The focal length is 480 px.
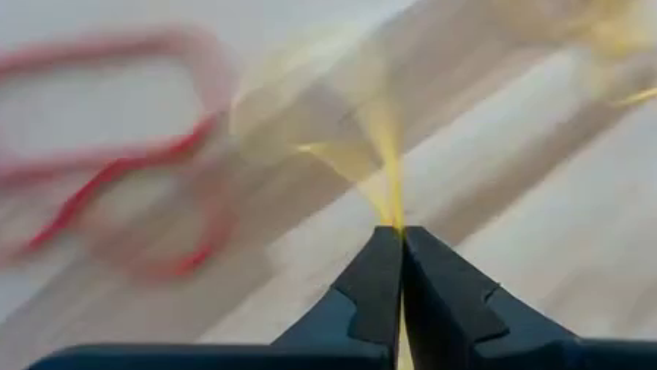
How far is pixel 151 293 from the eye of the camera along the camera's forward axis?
144 millimetres

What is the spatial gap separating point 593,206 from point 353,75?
0.124m

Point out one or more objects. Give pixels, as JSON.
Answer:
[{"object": "red band", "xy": [66, 133]}, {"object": "yellow band", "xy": [385, 165]}]

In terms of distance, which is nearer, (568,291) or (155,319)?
(155,319)

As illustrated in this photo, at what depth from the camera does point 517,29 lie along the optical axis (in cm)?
17.1

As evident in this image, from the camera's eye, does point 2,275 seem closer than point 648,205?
Yes

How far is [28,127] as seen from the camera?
0.417ft

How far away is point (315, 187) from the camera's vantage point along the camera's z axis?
0.155m

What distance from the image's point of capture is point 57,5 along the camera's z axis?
0.124 m

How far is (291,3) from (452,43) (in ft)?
0.193

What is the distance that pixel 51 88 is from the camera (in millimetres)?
127

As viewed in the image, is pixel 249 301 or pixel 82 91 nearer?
pixel 82 91

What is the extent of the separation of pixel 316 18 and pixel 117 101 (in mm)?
63

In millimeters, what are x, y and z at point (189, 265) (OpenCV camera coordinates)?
(-41, 24, 146)

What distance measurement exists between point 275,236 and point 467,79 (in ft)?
0.287

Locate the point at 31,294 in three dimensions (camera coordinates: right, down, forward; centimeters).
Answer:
(-8.0, 2.9, 13.4)

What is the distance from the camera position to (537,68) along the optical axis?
177mm

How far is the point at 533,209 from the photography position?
18.7cm
